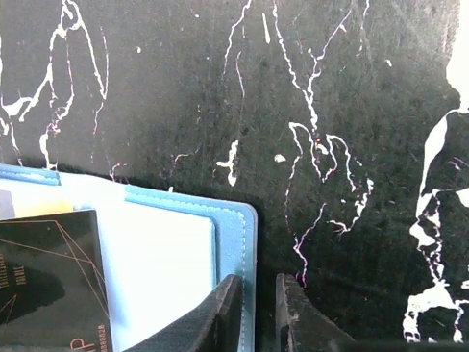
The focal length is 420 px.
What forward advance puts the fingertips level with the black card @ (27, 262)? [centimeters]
2.0 cm from the fingertips.
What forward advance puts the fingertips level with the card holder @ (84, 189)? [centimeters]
5.1 cm from the fingertips.
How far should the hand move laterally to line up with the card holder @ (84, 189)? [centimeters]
For the card holder @ (84, 189): 7.7 cm left.
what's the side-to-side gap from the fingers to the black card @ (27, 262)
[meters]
That's 0.095 m left.
